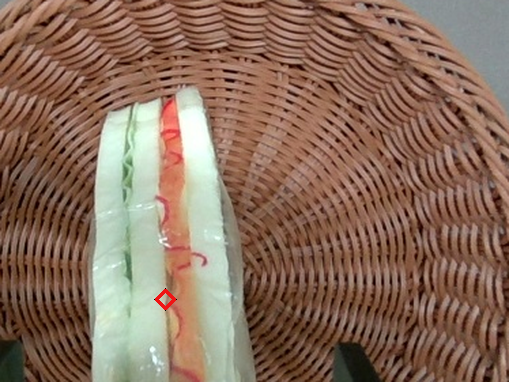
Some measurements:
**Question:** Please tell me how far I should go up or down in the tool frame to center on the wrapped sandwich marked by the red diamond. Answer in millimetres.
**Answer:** 11 up

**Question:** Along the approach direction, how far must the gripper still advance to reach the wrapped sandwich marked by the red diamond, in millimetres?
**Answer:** 16

